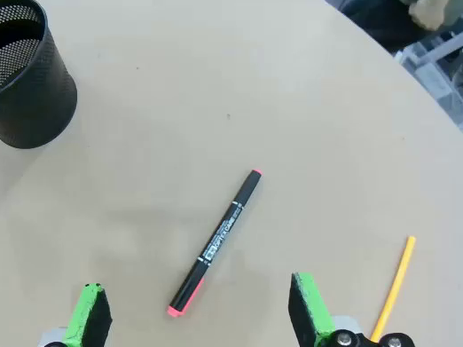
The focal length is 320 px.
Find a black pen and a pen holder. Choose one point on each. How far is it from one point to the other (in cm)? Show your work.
Black pen: pixel (188, 289), depth ≈ 23.7 cm
Pen holder: pixel (1, 69), depth ≈ 21.2 cm
Gap across the image ≈ 23.3 cm
Depth gap = 23.7 - 21.2 = 2.5 cm
Distance = √(gap across the image² + depth gap²) = √(23.3² + 2.5²) = 23.4 cm
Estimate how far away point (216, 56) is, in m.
0.264
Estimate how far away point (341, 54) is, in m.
0.286
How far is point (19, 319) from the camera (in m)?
0.222
